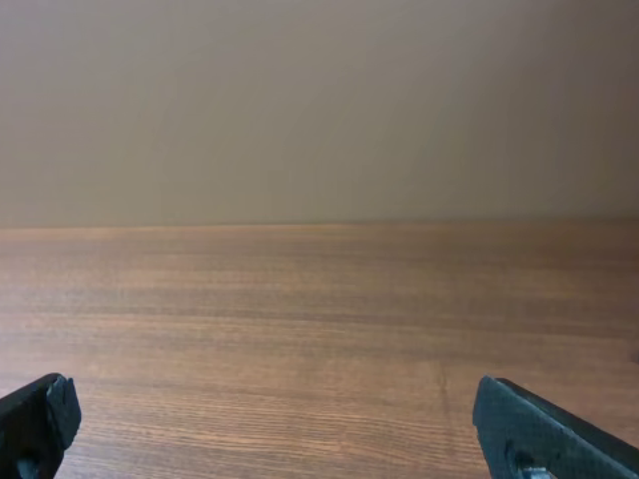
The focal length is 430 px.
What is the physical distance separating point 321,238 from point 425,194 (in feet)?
0.509

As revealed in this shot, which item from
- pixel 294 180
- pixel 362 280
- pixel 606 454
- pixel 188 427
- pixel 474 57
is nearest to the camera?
pixel 606 454

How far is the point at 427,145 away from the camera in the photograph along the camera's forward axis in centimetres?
57.5

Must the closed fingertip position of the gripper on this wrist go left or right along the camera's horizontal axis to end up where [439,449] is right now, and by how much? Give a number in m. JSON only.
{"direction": "right", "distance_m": 0.089}

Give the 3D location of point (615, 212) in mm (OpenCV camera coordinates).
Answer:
(387, -36, 604)

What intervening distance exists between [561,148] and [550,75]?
0.093 m

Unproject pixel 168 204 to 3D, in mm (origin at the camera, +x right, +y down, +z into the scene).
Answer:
(-228, -53, 633)

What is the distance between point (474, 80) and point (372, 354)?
35.8 centimetres

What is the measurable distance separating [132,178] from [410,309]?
437 mm

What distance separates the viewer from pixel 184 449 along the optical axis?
0.295 m

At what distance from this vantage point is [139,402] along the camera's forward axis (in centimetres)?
33.4

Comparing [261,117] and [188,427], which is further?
[261,117]

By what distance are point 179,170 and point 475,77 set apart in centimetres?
40.6

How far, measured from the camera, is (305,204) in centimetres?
62.2

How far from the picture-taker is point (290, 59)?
0.531 m

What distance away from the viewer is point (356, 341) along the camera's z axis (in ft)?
1.302

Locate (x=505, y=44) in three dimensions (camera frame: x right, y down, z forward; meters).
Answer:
(0.212, -0.225, 0.516)

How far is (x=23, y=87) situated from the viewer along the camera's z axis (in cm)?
55.9

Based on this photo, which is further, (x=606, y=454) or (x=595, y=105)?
(x=595, y=105)

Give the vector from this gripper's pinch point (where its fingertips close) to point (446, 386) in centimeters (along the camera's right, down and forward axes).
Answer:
(10.7, 8.0, 25.2)

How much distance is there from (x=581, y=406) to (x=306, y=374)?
20.0cm

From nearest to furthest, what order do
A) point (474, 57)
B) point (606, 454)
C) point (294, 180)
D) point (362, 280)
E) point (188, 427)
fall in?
point (606, 454)
point (188, 427)
point (362, 280)
point (474, 57)
point (294, 180)

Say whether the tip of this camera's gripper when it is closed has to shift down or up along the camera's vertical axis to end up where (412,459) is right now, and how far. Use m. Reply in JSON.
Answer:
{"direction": "down", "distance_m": 0.110}

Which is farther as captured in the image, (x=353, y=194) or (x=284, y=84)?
(x=353, y=194)

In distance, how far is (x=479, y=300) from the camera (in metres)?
0.448

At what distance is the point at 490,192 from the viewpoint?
1.970 ft

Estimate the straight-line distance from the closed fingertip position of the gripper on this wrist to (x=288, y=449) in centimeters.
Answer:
22.9
